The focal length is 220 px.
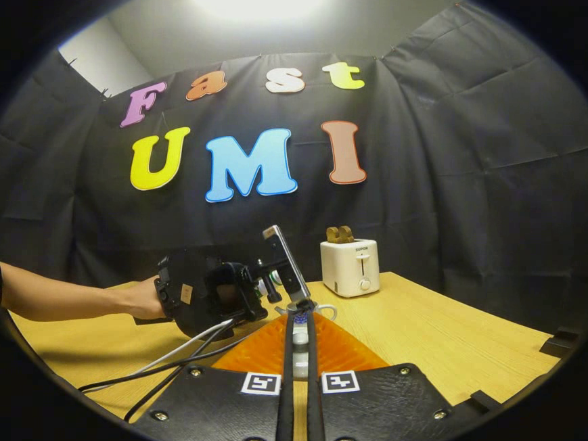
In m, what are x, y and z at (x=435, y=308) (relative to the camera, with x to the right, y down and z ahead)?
(0.292, 0.206, 0.338)

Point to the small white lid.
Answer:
(300, 340)

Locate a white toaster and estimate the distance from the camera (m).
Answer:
(350, 268), 0.533 m

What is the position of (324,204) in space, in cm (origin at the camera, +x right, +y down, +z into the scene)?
(11.6, -6.9, 81.3)

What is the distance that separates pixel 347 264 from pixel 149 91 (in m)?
1.503

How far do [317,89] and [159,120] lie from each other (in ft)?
2.721

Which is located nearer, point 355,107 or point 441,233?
point 441,233

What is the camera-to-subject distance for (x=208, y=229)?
2.584 ft

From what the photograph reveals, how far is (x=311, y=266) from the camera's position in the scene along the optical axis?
794 millimetres

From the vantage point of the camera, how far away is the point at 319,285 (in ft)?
2.367

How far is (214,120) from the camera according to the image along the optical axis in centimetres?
85.4

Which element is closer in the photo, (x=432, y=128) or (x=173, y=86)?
(x=432, y=128)

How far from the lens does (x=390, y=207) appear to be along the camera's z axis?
2.616 feet

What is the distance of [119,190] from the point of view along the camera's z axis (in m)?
0.745

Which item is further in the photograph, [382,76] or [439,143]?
[382,76]

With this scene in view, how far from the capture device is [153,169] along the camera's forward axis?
0.777 meters

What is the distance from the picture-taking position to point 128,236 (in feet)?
2.446

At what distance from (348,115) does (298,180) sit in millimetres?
443

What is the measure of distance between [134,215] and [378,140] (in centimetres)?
113.5
